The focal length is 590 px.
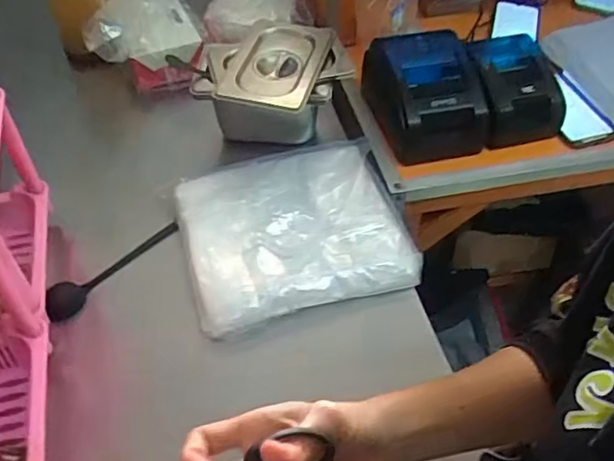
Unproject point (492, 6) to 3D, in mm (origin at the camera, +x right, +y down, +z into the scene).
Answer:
(346, -419, 1115)

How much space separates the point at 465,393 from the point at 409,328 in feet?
0.872

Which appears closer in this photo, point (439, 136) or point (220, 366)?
point (220, 366)

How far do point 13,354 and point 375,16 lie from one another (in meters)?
0.693

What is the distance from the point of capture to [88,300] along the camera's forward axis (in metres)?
0.664

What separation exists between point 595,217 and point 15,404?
1.156 m

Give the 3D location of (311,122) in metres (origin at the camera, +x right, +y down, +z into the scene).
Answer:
(0.006, -0.150, 0.820)

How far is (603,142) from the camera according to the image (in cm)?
85.7

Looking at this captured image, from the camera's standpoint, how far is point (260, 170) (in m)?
0.762

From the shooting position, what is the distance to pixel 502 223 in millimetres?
1209

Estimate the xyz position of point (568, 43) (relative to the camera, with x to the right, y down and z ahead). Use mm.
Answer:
(434, -311, 994)

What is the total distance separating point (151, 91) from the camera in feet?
3.050

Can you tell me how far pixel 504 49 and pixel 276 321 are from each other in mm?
545

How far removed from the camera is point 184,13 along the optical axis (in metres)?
0.937

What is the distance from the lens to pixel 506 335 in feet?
4.411

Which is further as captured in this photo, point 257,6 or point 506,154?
point 257,6

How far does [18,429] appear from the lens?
0.565 m

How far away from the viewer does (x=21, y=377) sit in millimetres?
599

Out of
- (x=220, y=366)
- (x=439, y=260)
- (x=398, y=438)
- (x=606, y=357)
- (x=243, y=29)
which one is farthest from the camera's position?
(x=439, y=260)

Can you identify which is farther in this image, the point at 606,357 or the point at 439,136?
the point at 439,136

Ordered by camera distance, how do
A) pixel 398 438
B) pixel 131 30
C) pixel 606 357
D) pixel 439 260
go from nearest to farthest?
pixel 606 357, pixel 398 438, pixel 131 30, pixel 439 260

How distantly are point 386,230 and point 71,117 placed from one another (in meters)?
0.609

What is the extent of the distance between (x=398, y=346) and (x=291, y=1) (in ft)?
2.150
